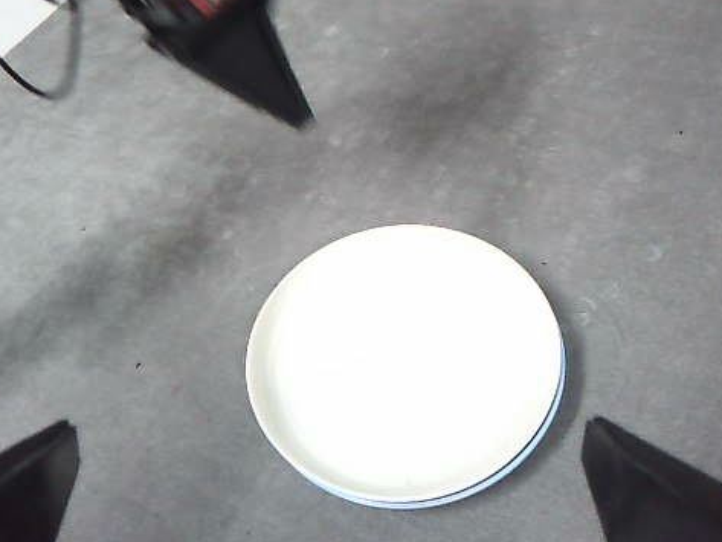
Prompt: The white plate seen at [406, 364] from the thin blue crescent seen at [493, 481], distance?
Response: 0.105 m

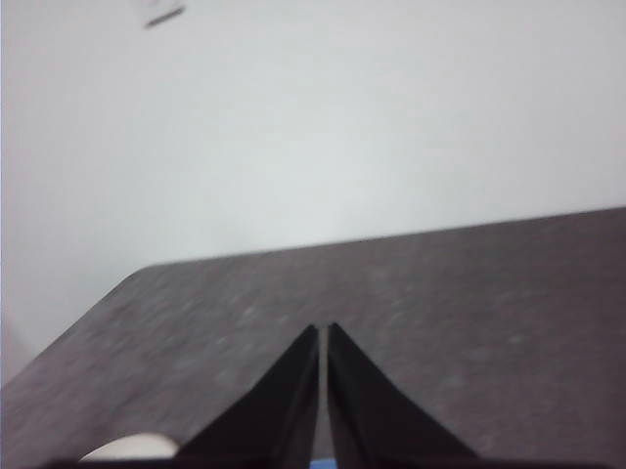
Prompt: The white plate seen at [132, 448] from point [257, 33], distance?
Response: 0.611 m

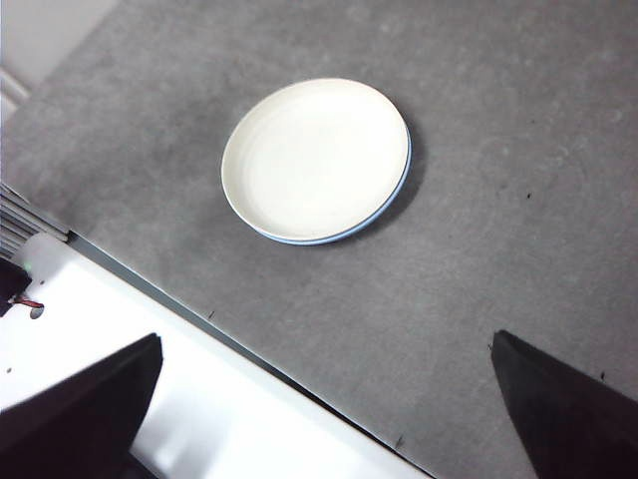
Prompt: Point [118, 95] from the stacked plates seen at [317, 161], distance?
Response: 0.369 m

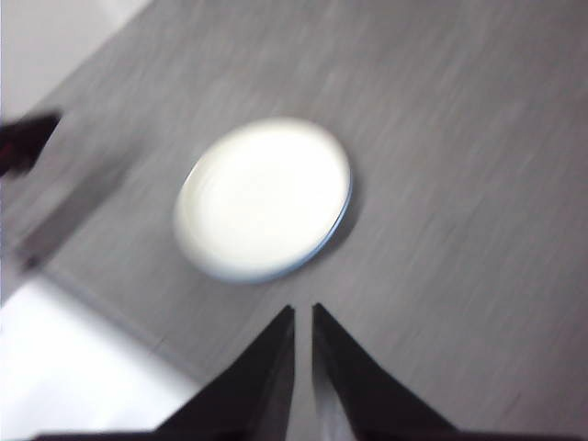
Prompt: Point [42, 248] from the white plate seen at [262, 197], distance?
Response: 0.312 m

